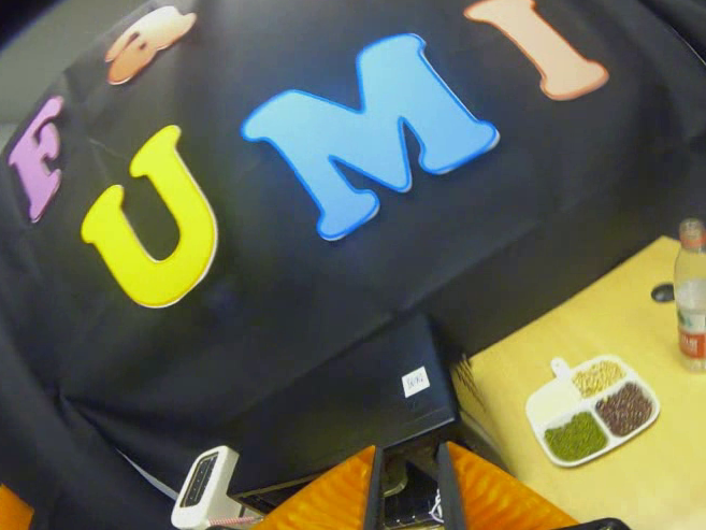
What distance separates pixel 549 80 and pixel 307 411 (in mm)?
732

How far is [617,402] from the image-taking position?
308mm

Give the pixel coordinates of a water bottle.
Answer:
(699, 300)

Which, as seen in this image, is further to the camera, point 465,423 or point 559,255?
point 559,255

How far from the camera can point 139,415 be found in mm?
656

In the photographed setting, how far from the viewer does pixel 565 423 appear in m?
0.338

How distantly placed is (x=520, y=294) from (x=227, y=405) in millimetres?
657

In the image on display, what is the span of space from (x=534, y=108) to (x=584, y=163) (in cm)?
14.4

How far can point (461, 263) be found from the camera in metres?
0.564

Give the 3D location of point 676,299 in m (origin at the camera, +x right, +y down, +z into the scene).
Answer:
(0.353, 0.028, 0.254)

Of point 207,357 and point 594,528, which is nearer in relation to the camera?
point 594,528

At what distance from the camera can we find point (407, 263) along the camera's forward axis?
0.571 meters

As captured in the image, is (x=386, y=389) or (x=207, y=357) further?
(x=207, y=357)

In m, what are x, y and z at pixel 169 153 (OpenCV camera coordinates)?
(-0.343, -0.242, 0.543)

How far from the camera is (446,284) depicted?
57.6 centimetres

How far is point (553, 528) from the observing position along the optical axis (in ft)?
0.179

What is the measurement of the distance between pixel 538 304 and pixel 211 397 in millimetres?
710

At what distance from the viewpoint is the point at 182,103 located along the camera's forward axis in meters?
0.521
